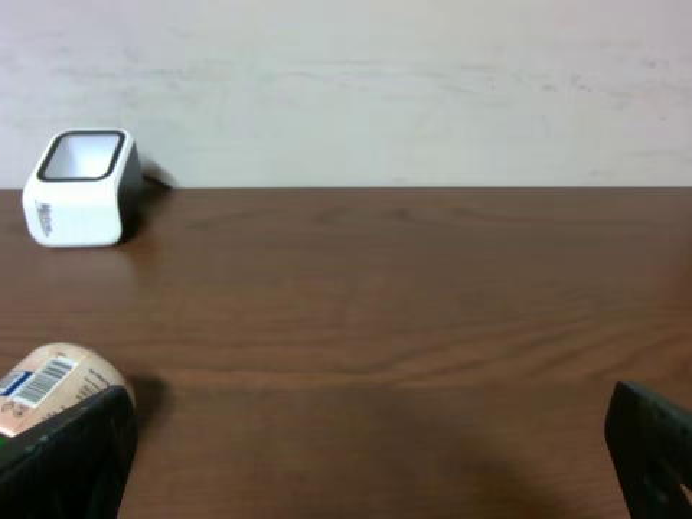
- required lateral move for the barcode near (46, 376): left
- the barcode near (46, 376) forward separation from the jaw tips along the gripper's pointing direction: 112 millimetres
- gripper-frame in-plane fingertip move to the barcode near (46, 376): left by 159 millimetres; down by 78 millimetres
